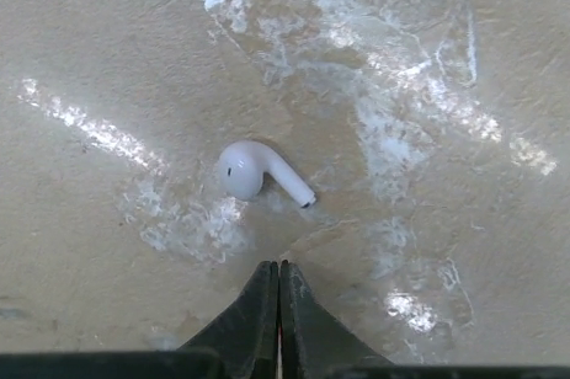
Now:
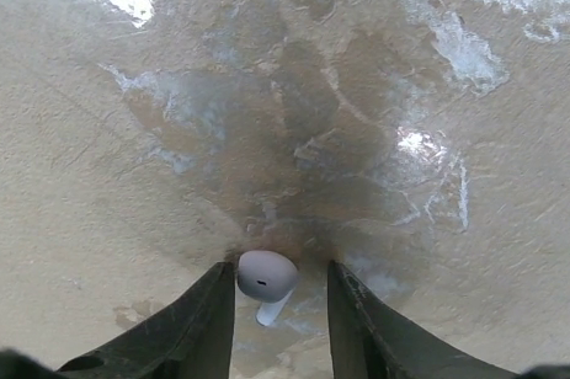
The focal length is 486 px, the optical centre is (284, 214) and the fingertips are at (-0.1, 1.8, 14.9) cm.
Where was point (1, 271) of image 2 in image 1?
[10, 126]
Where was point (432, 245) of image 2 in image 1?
[443, 101]
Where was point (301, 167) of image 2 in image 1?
[321, 5]
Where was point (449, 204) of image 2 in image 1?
[458, 52]
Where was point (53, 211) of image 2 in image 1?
[81, 49]
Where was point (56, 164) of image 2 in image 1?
out of view
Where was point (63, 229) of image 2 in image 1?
[86, 72]
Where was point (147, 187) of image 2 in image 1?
[177, 24]
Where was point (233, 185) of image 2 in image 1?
[257, 22]
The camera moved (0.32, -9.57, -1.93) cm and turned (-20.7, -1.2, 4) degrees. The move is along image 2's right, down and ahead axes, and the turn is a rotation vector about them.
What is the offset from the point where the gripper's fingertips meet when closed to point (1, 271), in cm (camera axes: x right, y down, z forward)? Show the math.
Match in image 1: (10, 126)
Lens distortion: small
With the camera's turn undone = (10, 126) rotated by (20.7, 1.2, -4) degrees = (-26, -52)
Disparity in y = -52 - 271 = -323 px
Pixels from centre = -52 - 214 = -266 px
Depth = (focal length * move down - pixels from centre * move ahead) / disparity = (486 * (-9.57) - (-266) * (-1.93)) / (-323) = (-4651.02 - 513.38) / (-323) = -5164.4 / (-323) = 16.0 cm
Right of the camera = (x - centre x) * depth / focal length = (1 - 284) * 16.0 / 486 = -9.3 cm
Down from the camera = (y - centre y) * depth / focal length = (271 - 214) * 16.0 / 486 = 1.9 cm
Offset = (right, down, depth) - fingertips = (-9.3, 1.9, 16.0) - (-0.1, 1.8, 14.9) = (-9.2, 0.1, 1.1) cm
Between the fingers? no
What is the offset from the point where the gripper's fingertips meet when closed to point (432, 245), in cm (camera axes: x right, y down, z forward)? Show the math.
Match in image 1: (443, 101)
Lens distortion: small
With the camera's turn undone = (443, 101) rotated by (20.7, 1.2, -4) degrees = (467, -127)
Disparity in y = -127 - 245 = -372 px
Pixels from centre = -127 - 214 = -341 px
Depth = (focal length * move down - pixels from centre * move ahead) / disparity = (486 * (-9.57) - (-341) * (-1.93)) / (-372) = (-4651.02 - 658.13) / (-372) = -5309.15 / (-372) = 14.3 cm
Right of the camera = (x - centre x) * depth / focal length = (432 - 284) * 14.3 / 486 = 4.4 cm
Down from the camera = (y - centre y) * depth / focal length = (245 - 214) * 14.3 / 486 = 0.9 cm
Offset = (right, down, depth) - fingertips = (4.4, 0.9, 14.3) - (-0.1, 1.8, 14.9) = (4.5, -0.9, -0.6) cm
Between the fingers? maybe
